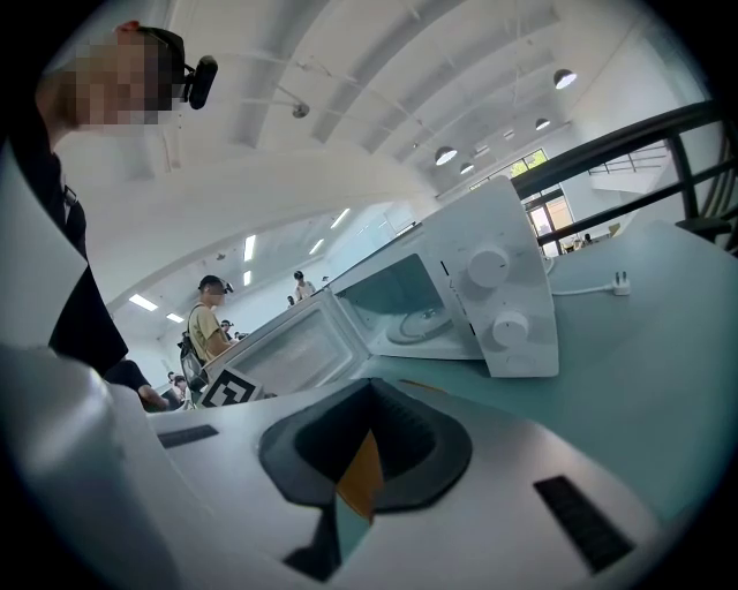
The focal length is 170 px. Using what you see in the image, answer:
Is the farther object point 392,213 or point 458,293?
point 392,213

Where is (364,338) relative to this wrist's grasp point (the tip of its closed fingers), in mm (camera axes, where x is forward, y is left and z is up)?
(372, 14, -76)

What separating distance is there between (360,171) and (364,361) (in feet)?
13.02

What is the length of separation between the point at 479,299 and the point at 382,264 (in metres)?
0.17

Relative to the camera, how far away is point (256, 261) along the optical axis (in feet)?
13.32

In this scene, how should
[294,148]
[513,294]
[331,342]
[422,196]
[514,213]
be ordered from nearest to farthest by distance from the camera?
[514,213], [513,294], [331,342], [294,148], [422,196]

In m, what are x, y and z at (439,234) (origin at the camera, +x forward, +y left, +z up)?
(0.172, -0.071, 0.061)

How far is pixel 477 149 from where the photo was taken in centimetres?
371.7

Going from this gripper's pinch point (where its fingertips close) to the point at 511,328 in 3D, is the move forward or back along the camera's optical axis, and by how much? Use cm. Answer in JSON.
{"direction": "forward", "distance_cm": 4.2}

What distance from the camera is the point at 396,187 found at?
12.931 feet

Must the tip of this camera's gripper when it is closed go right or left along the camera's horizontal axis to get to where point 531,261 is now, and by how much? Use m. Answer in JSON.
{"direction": "right", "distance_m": 0.147}

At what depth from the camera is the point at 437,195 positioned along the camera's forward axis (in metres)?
5.29

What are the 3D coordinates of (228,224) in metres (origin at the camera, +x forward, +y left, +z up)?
(1.624, 1.685, 0.803)

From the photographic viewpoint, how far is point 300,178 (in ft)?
7.74

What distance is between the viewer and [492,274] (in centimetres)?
14.0

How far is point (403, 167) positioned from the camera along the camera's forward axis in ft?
14.48

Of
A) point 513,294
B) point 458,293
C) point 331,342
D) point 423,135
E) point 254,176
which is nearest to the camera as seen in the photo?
point 513,294

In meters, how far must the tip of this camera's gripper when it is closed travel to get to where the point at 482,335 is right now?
0.17

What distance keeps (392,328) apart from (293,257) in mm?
5052

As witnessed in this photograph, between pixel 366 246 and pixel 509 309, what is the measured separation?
545.4 centimetres

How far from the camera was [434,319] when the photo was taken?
1.333 ft

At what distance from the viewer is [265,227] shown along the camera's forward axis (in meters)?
2.00

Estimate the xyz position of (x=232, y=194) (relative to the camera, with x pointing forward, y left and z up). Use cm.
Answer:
(167.1, 177.0, 124.3)

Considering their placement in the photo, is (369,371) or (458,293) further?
(369,371)

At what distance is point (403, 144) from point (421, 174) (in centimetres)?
150.2

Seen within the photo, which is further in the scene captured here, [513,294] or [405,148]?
[405,148]

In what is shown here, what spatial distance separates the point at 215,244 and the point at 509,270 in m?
2.44
